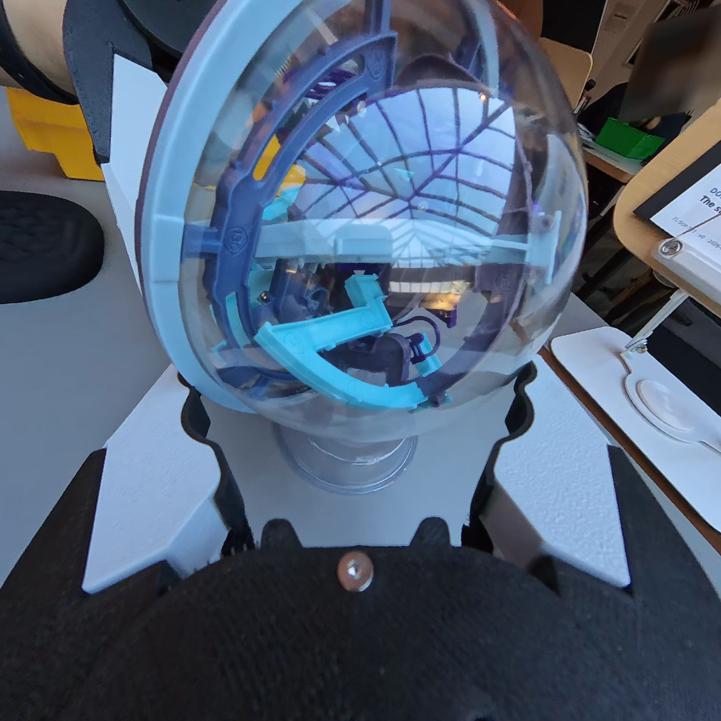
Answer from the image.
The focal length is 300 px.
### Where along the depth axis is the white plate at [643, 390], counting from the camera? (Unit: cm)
33.2 cm

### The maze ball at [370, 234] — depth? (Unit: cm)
7.9 cm

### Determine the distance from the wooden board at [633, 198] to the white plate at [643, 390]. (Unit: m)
0.200 m

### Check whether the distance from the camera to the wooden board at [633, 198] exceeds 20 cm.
yes

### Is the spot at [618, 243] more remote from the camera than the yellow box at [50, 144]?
yes

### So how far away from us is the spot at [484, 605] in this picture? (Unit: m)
0.046 m

